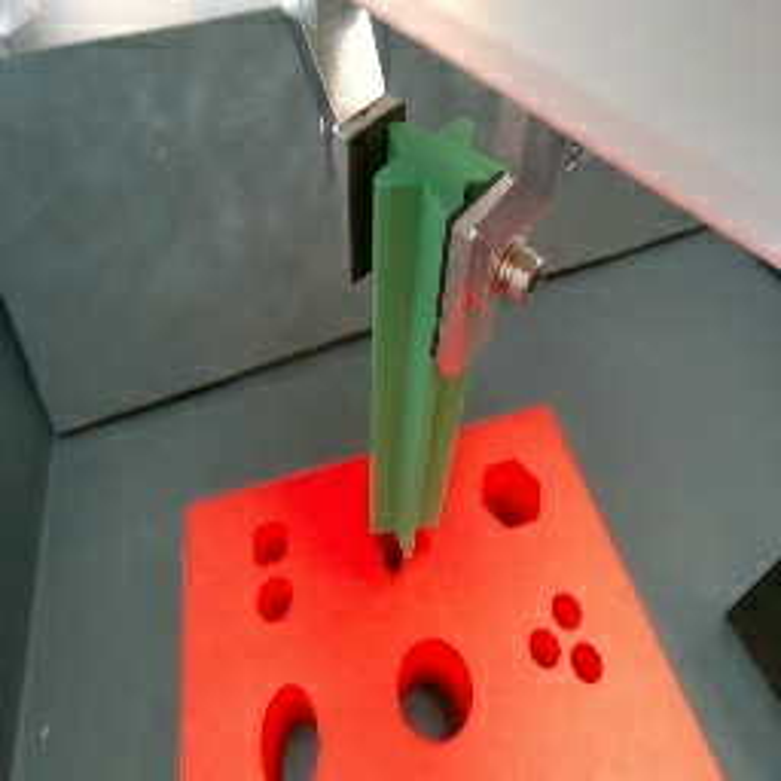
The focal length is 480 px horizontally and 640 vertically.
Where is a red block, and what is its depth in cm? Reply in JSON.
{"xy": [529, 617], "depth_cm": 24.3}
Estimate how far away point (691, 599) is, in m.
0.297
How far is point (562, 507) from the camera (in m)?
0.275
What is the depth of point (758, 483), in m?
0.338
